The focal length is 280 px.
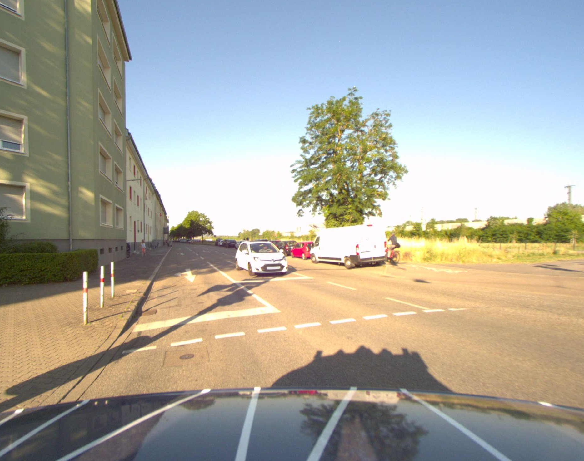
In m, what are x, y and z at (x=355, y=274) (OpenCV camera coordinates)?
(3.15, 2.29, 15.01)

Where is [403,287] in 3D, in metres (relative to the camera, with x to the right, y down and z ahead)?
(3.88, 2.04, 10.56)

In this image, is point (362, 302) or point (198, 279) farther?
point (198, 279)

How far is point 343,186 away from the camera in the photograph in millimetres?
26939

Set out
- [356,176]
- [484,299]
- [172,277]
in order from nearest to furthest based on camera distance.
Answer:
[484,299], [172,277], [356,176]

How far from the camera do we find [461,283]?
38.7 ft

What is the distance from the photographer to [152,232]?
48.9 metres

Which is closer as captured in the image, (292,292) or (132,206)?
(292,292)

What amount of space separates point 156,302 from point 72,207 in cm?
882

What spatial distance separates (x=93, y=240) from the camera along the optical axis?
13314 millimetres

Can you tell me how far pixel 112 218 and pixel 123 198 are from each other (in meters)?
4.40

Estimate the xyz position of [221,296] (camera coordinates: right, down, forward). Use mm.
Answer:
(-2193, 2007, 8399)

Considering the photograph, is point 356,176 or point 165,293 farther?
point 356,176

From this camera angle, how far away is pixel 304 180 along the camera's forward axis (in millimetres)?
28355

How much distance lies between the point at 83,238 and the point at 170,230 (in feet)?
214

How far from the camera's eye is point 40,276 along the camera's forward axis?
879 centimetres

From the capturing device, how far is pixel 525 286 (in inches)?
441

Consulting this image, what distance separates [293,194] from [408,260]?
14599mm

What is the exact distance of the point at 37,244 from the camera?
11388mm

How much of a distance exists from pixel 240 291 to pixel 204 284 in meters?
2.32

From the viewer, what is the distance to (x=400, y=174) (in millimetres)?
26653

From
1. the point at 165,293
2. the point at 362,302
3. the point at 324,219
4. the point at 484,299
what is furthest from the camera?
the point at 324,219

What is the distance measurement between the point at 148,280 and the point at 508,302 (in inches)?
487
